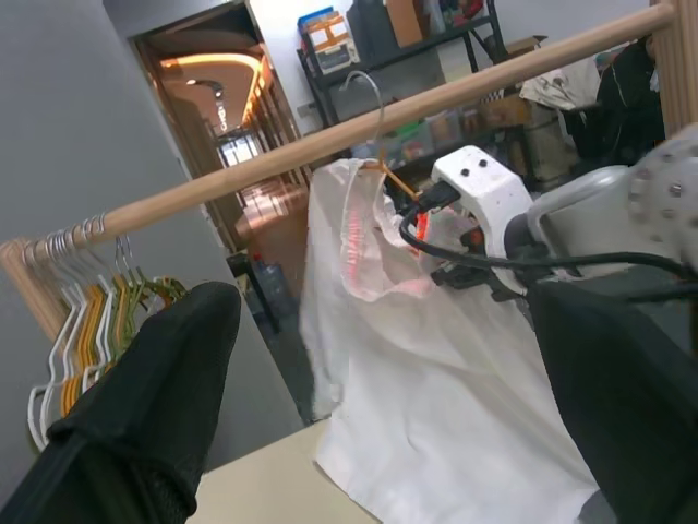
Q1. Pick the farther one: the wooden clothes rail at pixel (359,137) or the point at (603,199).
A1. the wooden clothes rail at pixel (359,137)

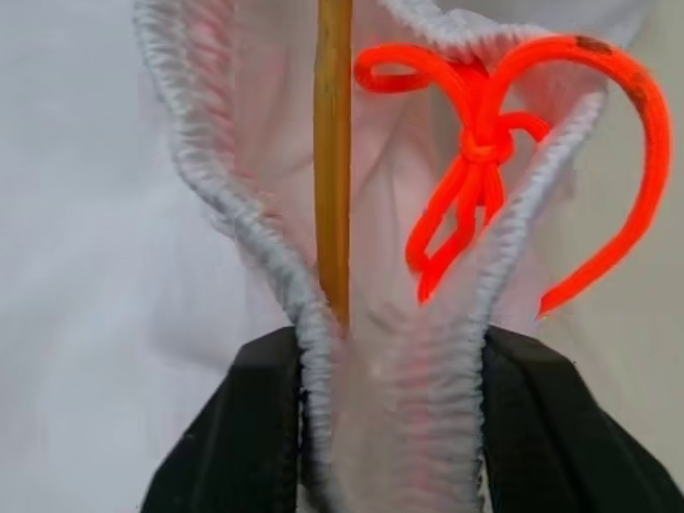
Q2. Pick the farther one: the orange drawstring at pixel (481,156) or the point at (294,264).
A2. the orange drawstring at pixel (481,156)

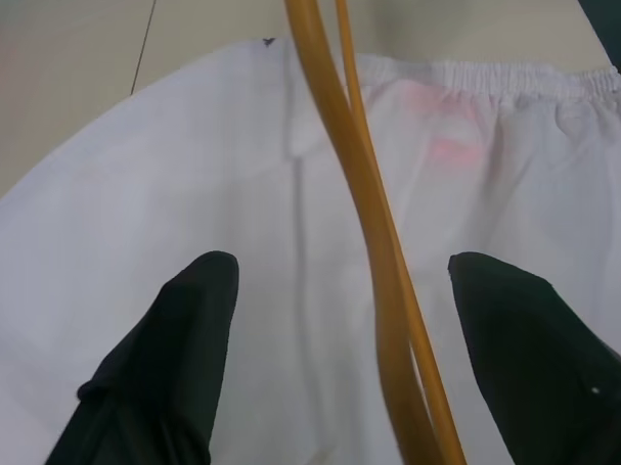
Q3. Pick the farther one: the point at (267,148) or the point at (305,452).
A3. the point at (267,148)

